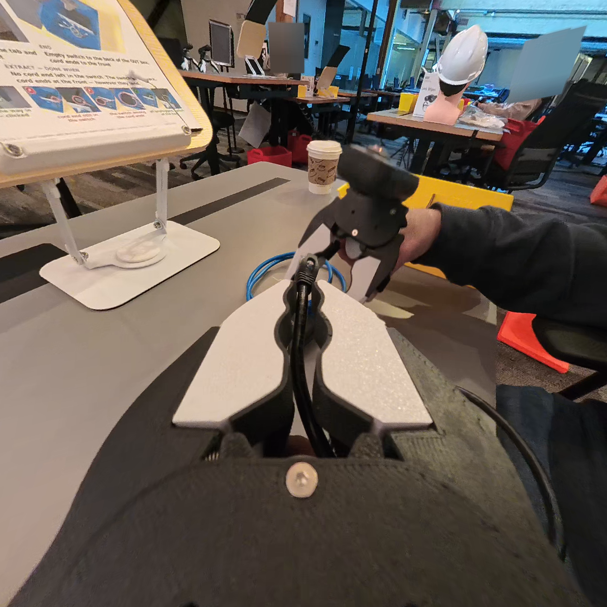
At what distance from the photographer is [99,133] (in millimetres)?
289

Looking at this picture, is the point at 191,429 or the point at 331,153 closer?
the point at 191,429

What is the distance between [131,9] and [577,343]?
702 mm

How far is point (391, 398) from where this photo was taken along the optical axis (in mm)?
68

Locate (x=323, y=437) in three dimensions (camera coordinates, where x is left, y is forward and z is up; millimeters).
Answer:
(-9, 106, -56)

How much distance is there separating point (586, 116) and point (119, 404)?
290.5 centimetres

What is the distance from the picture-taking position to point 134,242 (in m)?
0.433

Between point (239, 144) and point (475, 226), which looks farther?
point (239, 144)

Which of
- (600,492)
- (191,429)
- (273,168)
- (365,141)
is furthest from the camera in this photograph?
(365,141)

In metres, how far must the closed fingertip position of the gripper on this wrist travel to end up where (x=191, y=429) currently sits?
0.095

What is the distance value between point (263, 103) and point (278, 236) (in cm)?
362.1

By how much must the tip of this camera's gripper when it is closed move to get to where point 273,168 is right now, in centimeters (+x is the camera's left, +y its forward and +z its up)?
(10.0, 71.0, 44.2)

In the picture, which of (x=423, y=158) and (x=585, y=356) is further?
(x=423, y=158)

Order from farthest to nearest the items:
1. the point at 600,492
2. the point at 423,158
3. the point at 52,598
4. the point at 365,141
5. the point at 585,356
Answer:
1. the point at 365,141
2. the point at 423,158
3. the point at 585,356
4. the point at 600,492
5. the point at 52,598

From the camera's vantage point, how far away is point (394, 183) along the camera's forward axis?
0.662 ft

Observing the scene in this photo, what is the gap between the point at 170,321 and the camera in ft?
1.070

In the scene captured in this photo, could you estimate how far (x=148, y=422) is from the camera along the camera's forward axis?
0.206ft

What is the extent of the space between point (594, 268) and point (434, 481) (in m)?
0.362

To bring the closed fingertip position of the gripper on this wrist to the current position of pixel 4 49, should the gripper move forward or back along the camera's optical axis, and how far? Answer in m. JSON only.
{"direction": "forward", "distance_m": 0.111}

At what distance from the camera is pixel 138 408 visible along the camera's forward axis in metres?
0.066

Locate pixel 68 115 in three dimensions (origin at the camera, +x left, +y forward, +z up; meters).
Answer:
(0.253, 0.275, 0.203)

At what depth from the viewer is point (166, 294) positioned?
1.194 feet

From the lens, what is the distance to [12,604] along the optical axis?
4.0cm

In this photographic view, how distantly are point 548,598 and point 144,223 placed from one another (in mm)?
623

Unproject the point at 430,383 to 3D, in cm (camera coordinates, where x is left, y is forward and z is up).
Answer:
(-3.6, 7.3, -2.3)

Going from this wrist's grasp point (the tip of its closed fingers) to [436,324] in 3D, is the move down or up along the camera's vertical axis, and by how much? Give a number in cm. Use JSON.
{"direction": "down", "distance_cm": 4.0}

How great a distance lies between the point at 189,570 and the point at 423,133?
1985 mm
